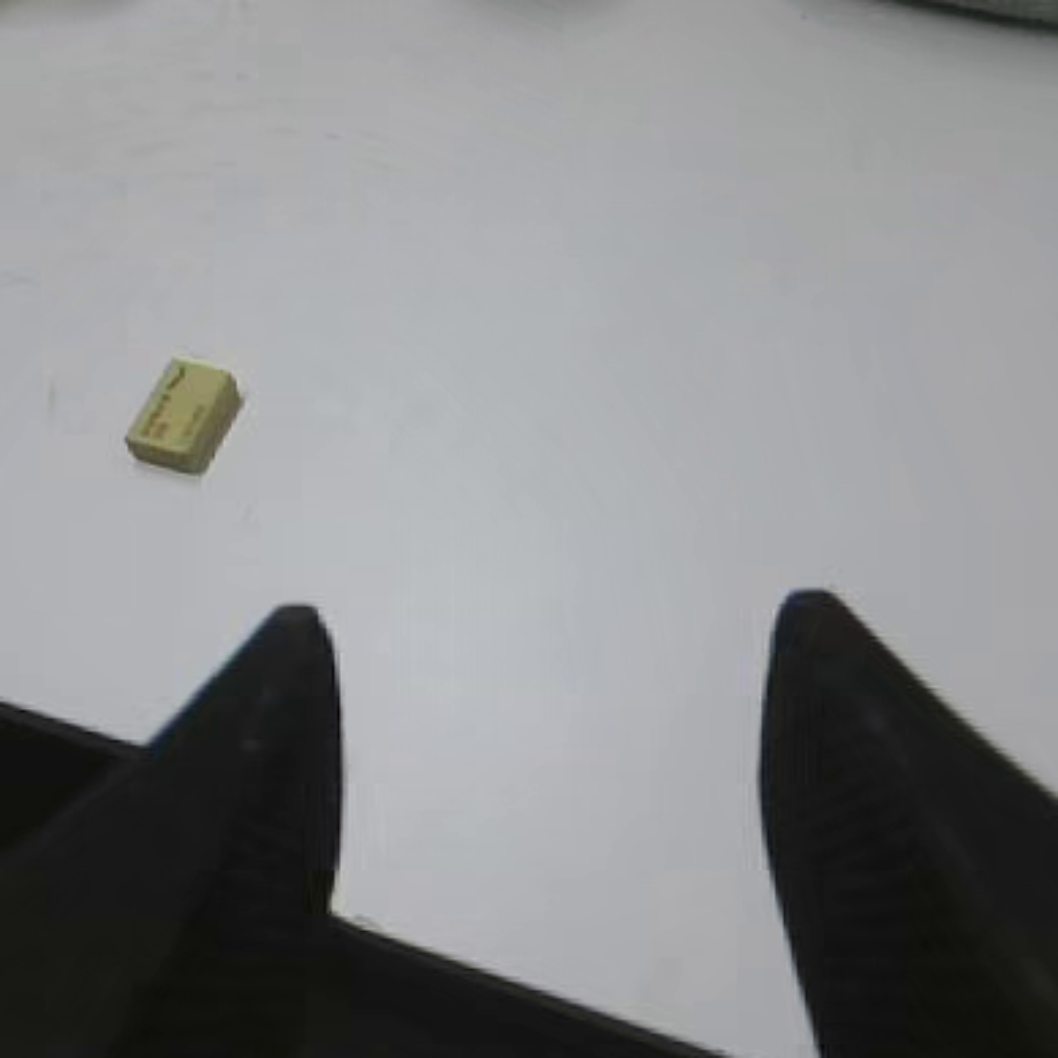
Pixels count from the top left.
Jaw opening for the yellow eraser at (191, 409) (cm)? 2.4 cm
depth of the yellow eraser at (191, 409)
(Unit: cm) 39.3 cm
